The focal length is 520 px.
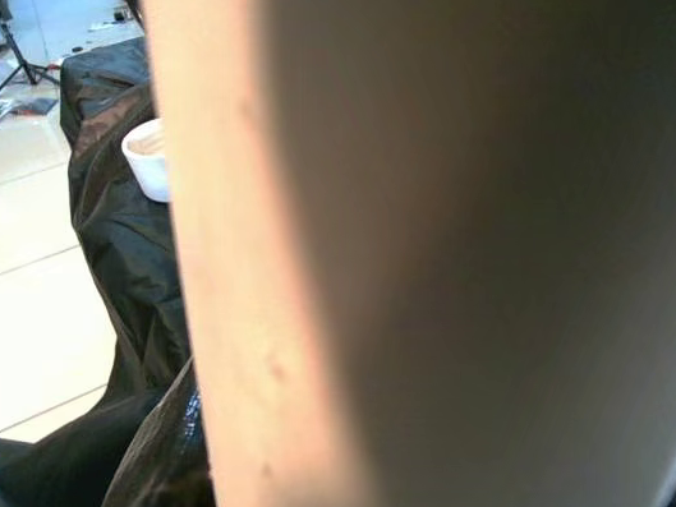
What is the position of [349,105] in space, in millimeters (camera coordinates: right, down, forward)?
(1, -12, 43)

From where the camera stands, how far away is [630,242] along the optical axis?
0.156 feet

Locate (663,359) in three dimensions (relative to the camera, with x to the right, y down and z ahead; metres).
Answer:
(0.035, 0.011, 0.055)

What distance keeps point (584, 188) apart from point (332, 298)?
0.024 metres

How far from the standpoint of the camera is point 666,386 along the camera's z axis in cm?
5.7

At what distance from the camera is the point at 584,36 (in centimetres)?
4.0

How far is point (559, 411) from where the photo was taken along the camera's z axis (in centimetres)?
5.4

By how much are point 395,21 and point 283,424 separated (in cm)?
4.2

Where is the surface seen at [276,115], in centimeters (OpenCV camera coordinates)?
(-0.5, -1.2, 4.5)

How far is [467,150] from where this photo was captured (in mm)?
43

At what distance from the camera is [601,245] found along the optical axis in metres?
0.047

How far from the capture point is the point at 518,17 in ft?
0.129

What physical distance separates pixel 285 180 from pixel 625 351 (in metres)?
0.038

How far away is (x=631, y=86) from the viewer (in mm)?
42

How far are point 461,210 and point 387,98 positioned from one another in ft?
0.038

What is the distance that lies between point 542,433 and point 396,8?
4.5cm

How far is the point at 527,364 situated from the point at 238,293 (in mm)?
30

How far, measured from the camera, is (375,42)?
0.041 meters
